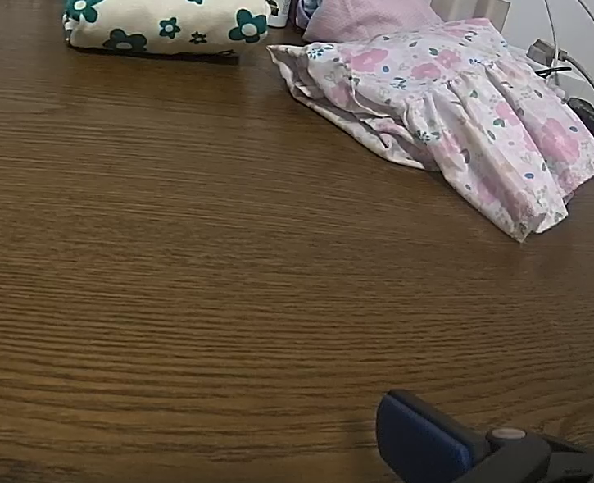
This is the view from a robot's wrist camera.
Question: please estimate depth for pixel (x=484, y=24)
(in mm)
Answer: In camera coordinates, pixel (x=484, y=24) has a depth of 424 millimetres.

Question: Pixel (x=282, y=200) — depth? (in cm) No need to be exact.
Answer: From where the picture was taken, pixel (x=282, y=200) is about 28 centimetres away.

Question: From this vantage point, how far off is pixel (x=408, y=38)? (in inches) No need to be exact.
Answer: The range from the camera to pixel (x=408, y=38) is 15 inches.

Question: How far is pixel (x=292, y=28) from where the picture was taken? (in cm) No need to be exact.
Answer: The distance from the camera to pixel (x=292, y=28) is 55 centimetres.

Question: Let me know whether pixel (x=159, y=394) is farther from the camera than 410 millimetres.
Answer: No

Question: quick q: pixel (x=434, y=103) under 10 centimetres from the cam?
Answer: No

